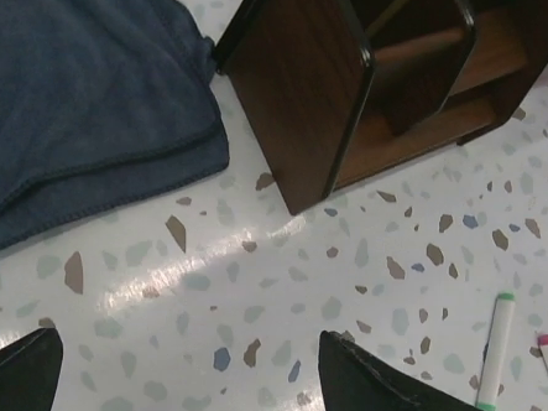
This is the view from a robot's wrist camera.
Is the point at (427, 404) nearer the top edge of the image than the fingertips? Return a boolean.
false

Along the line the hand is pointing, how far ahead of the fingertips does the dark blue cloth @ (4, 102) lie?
201 millimetres

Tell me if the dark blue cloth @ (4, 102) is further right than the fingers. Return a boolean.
false

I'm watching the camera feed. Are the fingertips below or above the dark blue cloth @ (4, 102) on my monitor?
below

